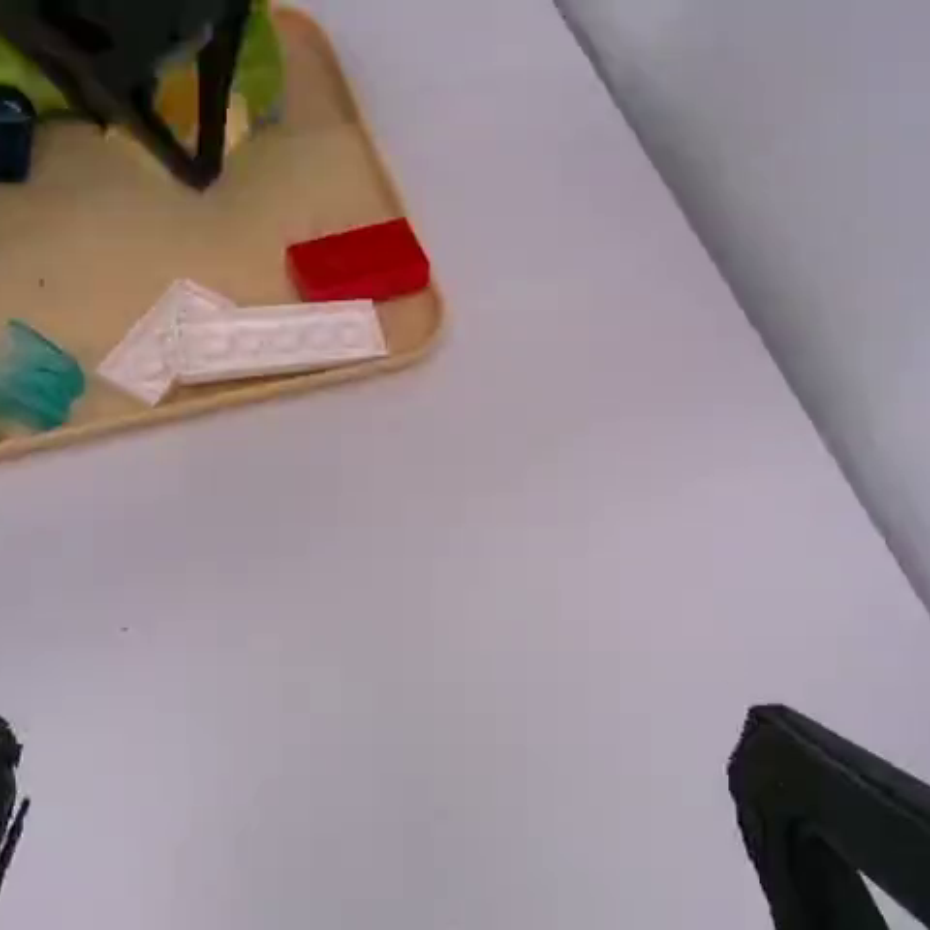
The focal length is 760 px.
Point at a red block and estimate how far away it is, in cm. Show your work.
Pixel: (374, 262)
Edges: (294, 284), (422, 252)
Span in pixels = sqrt((422 - 294)**2 + (284 - 252)**2) = 132 px
Real span ~ 6.5 cm
Distance from the camera = focal length * real span / span in pixels = 760 * 6.5 / 132 = 37.4 cm
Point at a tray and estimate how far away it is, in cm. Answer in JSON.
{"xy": [72, 252], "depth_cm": 38.3}
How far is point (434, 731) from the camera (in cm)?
30.4
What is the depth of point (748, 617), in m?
0.338
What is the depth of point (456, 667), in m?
0.315
